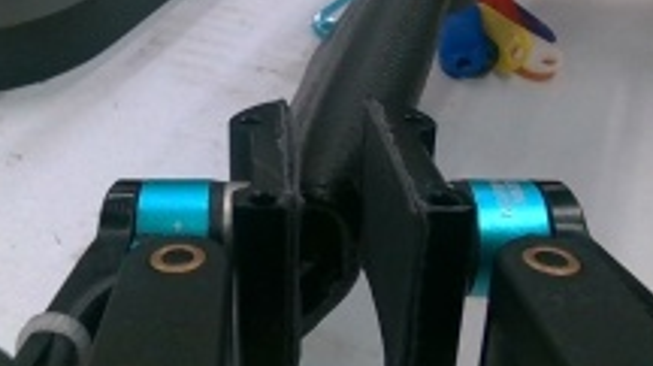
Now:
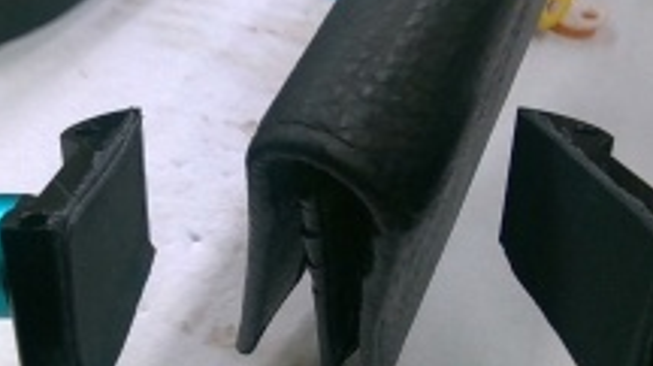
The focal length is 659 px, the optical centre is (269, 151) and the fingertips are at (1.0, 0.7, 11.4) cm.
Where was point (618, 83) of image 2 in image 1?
[567, 120]
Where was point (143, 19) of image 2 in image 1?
[166, 58]
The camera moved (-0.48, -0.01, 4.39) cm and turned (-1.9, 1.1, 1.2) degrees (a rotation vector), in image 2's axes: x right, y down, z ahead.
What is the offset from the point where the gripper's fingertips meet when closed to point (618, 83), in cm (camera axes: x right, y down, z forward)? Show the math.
Same point in image 1: (567, 120)
Lens distortion: small
Without the rotation = (567, 120) rotated by (1.9, -1.1, -1.2) degrees = (552, 92)
Disparity in x = 552 - 618 = -66 px
Pixels from centre = 552 - 269 = 283 px
Depth = (focal length · move right - pixels from centre · move ahead) / disparity = (659 · (-0.48) - 283 · 4.39) / (-66) = (-316.32 - 1242.37) / (-66) = -1558.69 / (-66) = 23.6 cm
Right of the camera = (x - centre x) · depth / focal length = (618 - 269) · 23.6 / 659 = 12.5 cm
Down from the camera = (y - centre y) · depth / focal length = (83 - 151) · 23.6 / 659 = -2.4 cm
Offset = (right, down, depth) - fingertips = (12.5, -2.4, 23.6) - (1.0, 0.7, 11.4) = (11.5, -3.1, 12.2) cm
Between the fingers? no
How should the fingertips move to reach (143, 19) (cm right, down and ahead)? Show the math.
Same point in image 1: (166, 58)
Lens distortion: small
Without the rotation = (166, 58) rotated by (1.9, -1.1, -1.2) degrees = (150, 38)
Disparity in y = 38 - 19 = 19 px
Pixels from centre = 38 - 151 = -113 px
Depth = (focal length · move down - pixels from centre · move ahead) / disparity = (659 · (-0.01) - (-113) · 4.39) / 19 = (-6.59 - (-496.07)) / 19 = 489.48 / 19 = 25.8 cm
Right of the camera = (x - centre x) · depth / focal length = (143 - 269) · 25.8 / 659 = -4.9 cm
Down from the camera = (y - centre y) · depth / focal length = (19 - 151) · 25.8 / 659 = -5.2 cm
Offset = (right, down, depth) - fingertips = (-4.9, -5.2, 25.8) - (1.0, 0.7, 11.4) = (-5.9, -5.9, 14.4) cm
Between the fingers? no
